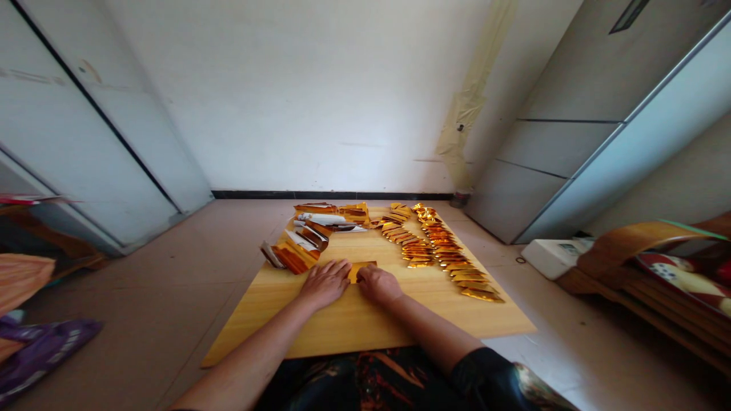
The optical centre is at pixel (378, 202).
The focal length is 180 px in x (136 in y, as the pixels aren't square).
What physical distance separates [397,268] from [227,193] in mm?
1935

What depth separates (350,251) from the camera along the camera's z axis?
1.765ft

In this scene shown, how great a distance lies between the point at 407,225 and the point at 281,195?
1531 millimetres

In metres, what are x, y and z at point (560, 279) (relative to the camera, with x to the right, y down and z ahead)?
(1.080, 0.605, 1.070)

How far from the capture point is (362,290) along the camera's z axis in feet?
1.279

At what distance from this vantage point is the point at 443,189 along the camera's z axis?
77.51 inches

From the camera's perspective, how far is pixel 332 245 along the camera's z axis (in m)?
0.568

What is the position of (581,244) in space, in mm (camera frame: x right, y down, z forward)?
(1330, 365, 1184)

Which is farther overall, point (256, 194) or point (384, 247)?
point (256, 194)

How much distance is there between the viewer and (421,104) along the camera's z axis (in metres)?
1.424

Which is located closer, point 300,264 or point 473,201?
point 300,264

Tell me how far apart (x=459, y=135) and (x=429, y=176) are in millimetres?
535

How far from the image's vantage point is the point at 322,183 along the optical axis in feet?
5.696

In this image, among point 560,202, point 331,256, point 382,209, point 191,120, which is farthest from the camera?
point 191,120

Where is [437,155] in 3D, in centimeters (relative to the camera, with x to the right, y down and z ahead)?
(54.6, -59.5, 169.8)

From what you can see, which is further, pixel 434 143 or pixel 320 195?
pixel 320 195

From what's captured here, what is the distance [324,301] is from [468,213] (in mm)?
1749

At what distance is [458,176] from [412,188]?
0.475m

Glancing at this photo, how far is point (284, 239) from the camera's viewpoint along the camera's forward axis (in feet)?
1.753

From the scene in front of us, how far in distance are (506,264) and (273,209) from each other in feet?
6.447

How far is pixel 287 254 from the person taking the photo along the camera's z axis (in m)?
0.473

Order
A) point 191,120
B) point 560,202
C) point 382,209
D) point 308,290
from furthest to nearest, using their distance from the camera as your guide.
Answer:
point 191,120, point 560,202, point 382,209, point 308,290

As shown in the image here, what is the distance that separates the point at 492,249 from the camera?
4.456 feet
